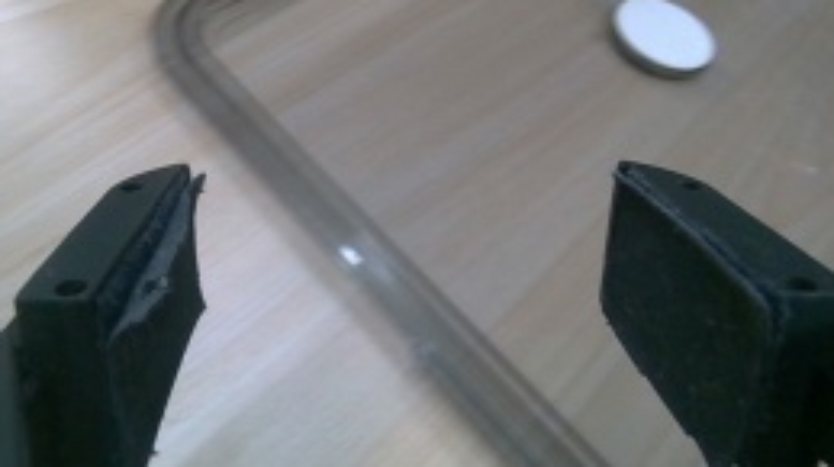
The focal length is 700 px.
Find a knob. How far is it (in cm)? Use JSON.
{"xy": [664, 33], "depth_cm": 24.7}
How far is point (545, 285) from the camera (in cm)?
18.5
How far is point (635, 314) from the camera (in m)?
0.090
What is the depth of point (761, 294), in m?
0.068
